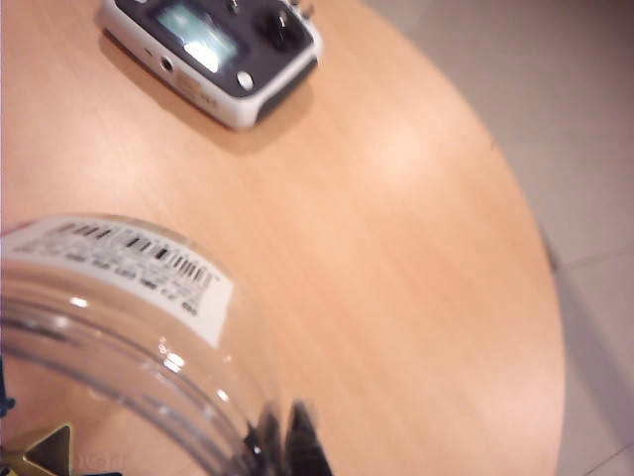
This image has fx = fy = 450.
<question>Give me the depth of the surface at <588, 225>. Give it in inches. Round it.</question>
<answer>82 inches</answer>
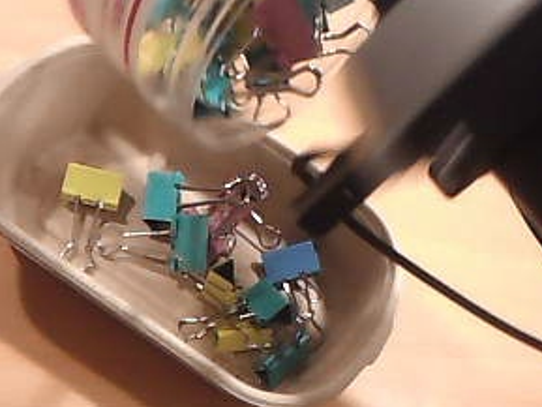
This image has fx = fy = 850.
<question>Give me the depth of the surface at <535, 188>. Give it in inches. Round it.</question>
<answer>10 inches</answer>
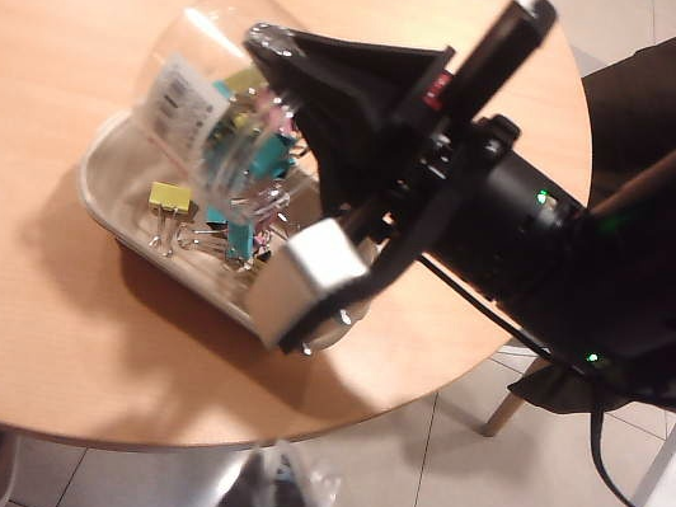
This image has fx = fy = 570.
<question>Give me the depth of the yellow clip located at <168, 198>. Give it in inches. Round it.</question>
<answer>15 inches</answer>
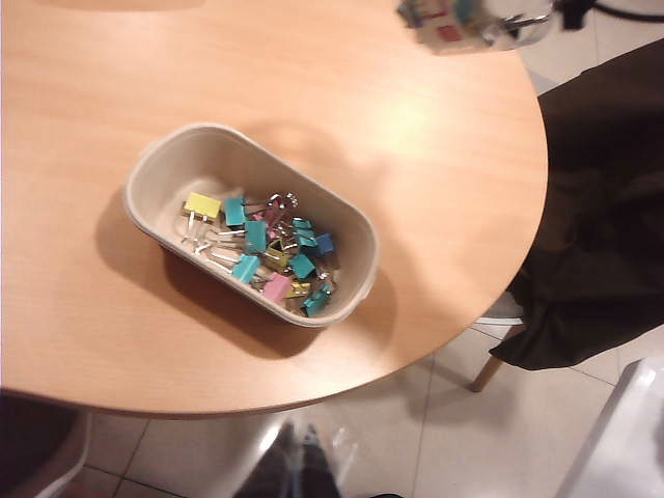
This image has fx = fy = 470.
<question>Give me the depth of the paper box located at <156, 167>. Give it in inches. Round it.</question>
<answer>14 inches</answer>
